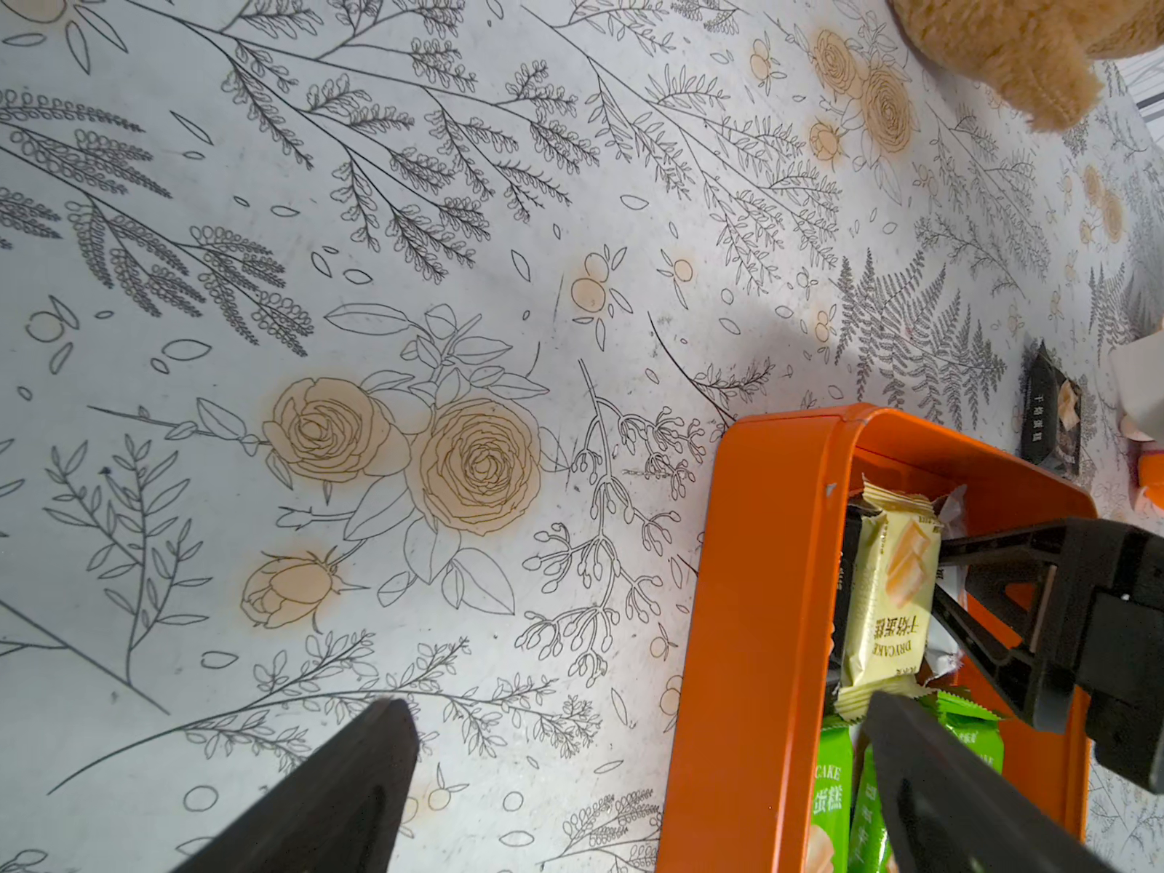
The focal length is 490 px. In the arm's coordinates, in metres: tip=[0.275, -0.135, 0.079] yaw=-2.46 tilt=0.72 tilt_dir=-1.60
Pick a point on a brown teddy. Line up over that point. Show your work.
Brown teddy: pixel (1026, 46)
Spot straight below the gripper: (517, 619)
Error right in the picture ≈ 0.212 m
Error up in the picture ≈ 0.223 m
Picture right, in the arm's axes = (cos(yaw), sin(yaw)) = (cos(-2.46), sin(-2.46)) = (-0.777, -0.630)
Picture up, in the arm's axes = (-sin(yaw), cos(yaw)) = (0.630, -0.777)
Move = error right × picture right + error up × picture up = 0.212 × (-0.777, -0.630) + 0.223 × (0.630, -0.777) = (-0.024, -0.307) m
New position = tip + move = (0.275, -0.135) + (-0.024, -0.307) = (0.251, -0.442) m
Length of the move = √((-0.024)² + (-0.307)²) = 0.308 m
Lined up to begin with (within 0.02 m)? 0.308 ≥ 0.02, so no
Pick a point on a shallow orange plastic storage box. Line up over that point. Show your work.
Shallow orange plastic storage box: pixel (794, 462)
Spot straight below the gripper: (517, 619)
Error right in the picture ≈ 0.081 m
Error up in the picture ≈ 0.048 m
Picture right, in the arm's axes = (cos(yaw), sin(yaw)) = (cos(-2.46), sin(-2.46)) = (-0.777, -0.630)
Picture up, in the arm's axes = (-sin(yaw), cos(yaw)) = (0.630, -0.777)
Move = error right × picture right + error up × picture up = 0.081 × (-0.777, -0.630) + 0.048 × (0.630, -0.777) = (-0.033, -0.088) m
New position = tip + move = (0.275, -0.135) + (-0.033, -0.088) = (0.242, -0.223) m
Length of the move = √((-0.033)² + (-0.088)²) = 0.094 m
Lined up to begin with (within 0.02 m)? 0.094 ≥ 0.02, so no
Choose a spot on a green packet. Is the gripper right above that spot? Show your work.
Green packet: pixel (964, 716)
Spot straight below the gripper: (517, 619)
Error right in the picture ≈ 0.201 m
Error up in the picture ≈ -0.062 m
Picture right, in the arm's axes = (cos(yaw), sin(yaw)) = (cos(-2.46), sin(-2.46)) = (-0.777, -0.630)
Picture up, in the arm's axes = (-sin(yaw), cos(yaw)) = (0.630, -0.777)
Move = error right × picture right + error up × picture up = 0.201 × (-0.777, -0.630) + (-0.062) × (0.630, -0.777) = (-0.195, -0.078) m
New position = tip + move = (0.275, -0.135) + (-0.195, -0.078) = (0.080, -0.213) m
Length of the move = √((-0.195)² + (-0.078)²) = 0.210 m
Lined up (within 0.02 m)? 0.210 ≥ 0.02, so no
